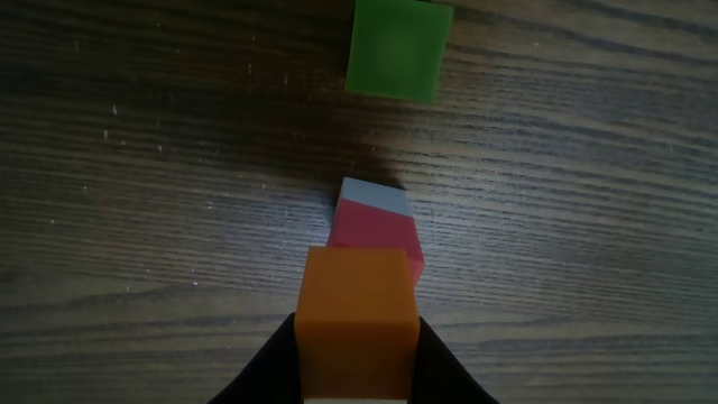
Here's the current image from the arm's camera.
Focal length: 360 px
which of the point at <560, 85> and the point at <388, 37> does the camera see from farther away
Answer in JSON.
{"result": "point at <560, 85>"}
which of the point at <322, 285> and the point at <712, 128> does the camera see from farther away
Answer in JSON.
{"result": "point at <712, 128>"}
Depth to the point at <34, 148>, please. In cm, please. Answer in JSON.
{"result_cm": 13.9}
From where this photo was taken, how far away is the point at <17, 45> in cm? Answer in JSON.
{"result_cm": 12.4}
What's the straight distance from the point at <712, 128> over to the point at <388, 37> in cm? Answer in JSON.
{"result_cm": 13.0}
